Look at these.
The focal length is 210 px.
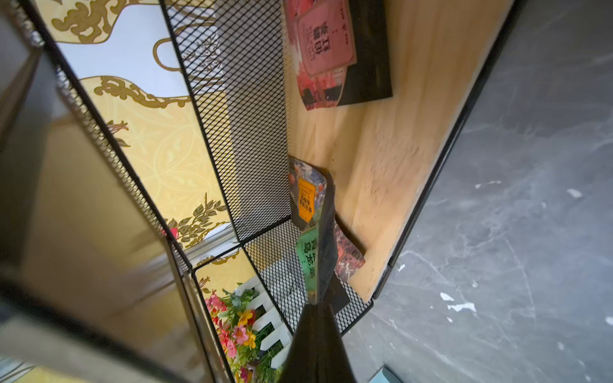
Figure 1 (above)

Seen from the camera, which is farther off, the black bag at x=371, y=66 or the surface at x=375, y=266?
the surface at x=375, y=266
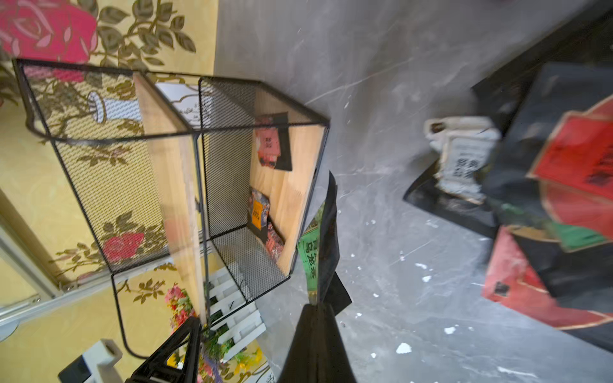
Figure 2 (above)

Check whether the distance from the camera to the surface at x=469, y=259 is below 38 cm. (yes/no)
yes
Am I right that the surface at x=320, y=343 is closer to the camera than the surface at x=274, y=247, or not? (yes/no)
yes
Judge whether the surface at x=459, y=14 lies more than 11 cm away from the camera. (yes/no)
yes
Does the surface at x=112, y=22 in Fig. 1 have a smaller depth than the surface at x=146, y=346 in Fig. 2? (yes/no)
yes
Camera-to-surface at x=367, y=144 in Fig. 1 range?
15.8 cm
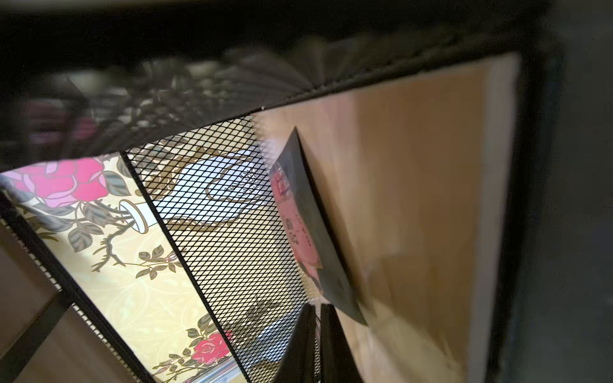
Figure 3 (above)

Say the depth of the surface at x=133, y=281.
40.0 cm
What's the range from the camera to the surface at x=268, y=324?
67.6 cm
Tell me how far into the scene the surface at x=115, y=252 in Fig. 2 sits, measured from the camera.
68.6 cm
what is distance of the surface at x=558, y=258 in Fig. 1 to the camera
10.6 cm
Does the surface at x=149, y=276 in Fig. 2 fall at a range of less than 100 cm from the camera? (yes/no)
yes
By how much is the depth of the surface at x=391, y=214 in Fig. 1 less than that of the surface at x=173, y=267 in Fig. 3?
26.1 cm
